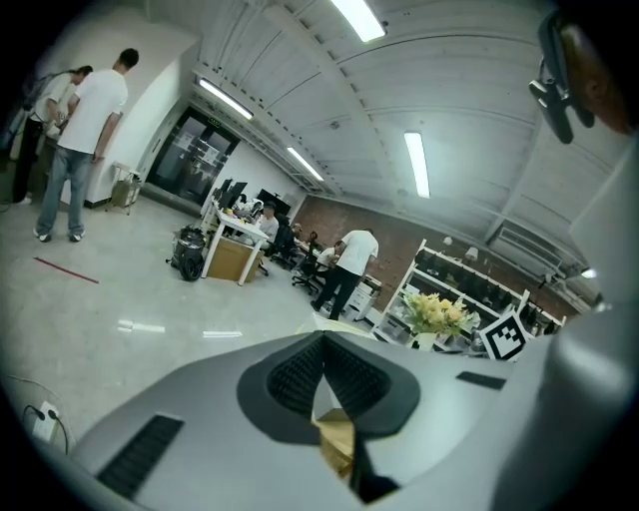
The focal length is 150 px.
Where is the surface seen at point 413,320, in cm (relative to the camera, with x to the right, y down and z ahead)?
(29.2, 20.4, 39.4)

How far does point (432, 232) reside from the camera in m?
2.807

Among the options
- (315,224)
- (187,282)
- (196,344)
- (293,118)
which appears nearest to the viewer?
(196,344)

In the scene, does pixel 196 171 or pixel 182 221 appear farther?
pixel 196 171

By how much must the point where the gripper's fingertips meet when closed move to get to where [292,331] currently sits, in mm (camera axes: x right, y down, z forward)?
(-308, 810, 1438)

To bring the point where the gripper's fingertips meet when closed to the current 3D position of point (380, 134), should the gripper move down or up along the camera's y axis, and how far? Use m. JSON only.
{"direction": "up", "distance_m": 1.865}

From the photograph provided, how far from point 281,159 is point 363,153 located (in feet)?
9.417

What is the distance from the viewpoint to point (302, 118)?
2.207m

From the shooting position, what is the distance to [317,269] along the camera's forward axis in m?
2.965

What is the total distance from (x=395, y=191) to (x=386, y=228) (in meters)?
0.979

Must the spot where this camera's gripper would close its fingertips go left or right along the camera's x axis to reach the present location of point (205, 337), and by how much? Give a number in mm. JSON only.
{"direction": "left", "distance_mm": 839}

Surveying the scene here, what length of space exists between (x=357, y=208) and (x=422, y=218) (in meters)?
1.794

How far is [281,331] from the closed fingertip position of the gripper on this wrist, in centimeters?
158.4

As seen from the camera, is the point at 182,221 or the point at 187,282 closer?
the point at 187,282

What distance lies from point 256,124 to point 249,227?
3107 mm

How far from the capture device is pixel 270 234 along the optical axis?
247.5cm

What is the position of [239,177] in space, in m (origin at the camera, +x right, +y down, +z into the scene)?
(-2.397, -2.333, 3.901)

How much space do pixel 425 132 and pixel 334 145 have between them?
178.5cm

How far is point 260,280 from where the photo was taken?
231.0 cm

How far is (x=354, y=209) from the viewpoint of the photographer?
4.208m

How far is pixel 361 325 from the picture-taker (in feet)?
8.829

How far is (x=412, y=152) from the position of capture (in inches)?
54.93

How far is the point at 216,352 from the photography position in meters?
0.808

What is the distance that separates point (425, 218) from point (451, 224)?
1.997 feet

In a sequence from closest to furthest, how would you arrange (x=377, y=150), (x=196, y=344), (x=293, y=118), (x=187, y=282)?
(x=196, y=344)
(x=187, y=282)
(x=377, y=150)
(x=293, y=118)

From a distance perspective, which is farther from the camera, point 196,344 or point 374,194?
point 374,194

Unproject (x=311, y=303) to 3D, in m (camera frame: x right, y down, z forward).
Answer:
(-0.140, 0.866, 2.547)
